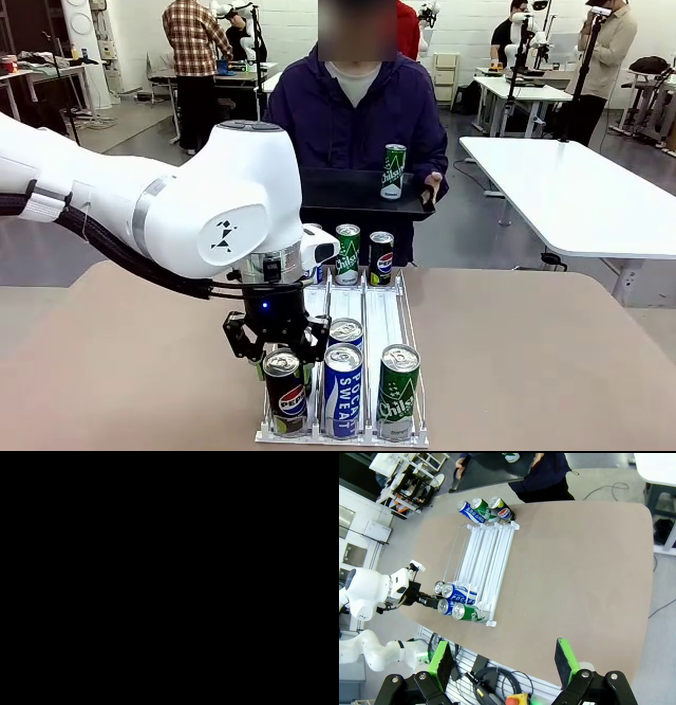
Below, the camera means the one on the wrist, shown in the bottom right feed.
Query: How far are the surface at (572, 569) and the table @ (576, 568) from each other? [centimeters]
Result: 1.2 cm.
Query: Between the surface at (409, 513) and the surface at (651, 612), how far is it? [centimeters]
Result: 390.8 cm.
Query: How far from the camera would you say the table @ (576, 568) is? [centimeters]
Result: 54.6 cm.
Query: Would you say the surface at (443, 513) or the surface at (663, 499) is farther from the camera?
Result: The surface at (443, 513).
Query: Can you tell how far the surface at (481, 561) is from the camera? [centimeters]
Result: 73.6 cm.
